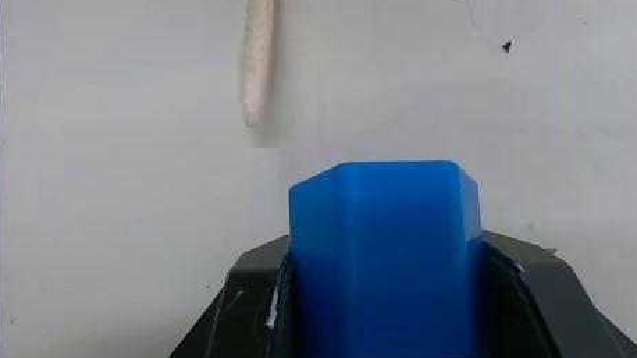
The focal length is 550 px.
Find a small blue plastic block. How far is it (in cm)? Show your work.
Position in the image: (384, 234)
Edges: (295, 271), (479, 264)
Apparent size = √((479 - 295)² + (271 - 264)²) = 184 px
True size ≈ 2.8 cm
Distance from the camera = focal length · true size / apparent size = 550 · 2.8 / 184 = 8.4 cm
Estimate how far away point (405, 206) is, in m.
0.079
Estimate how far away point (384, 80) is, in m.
0.114
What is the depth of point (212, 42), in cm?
11.5
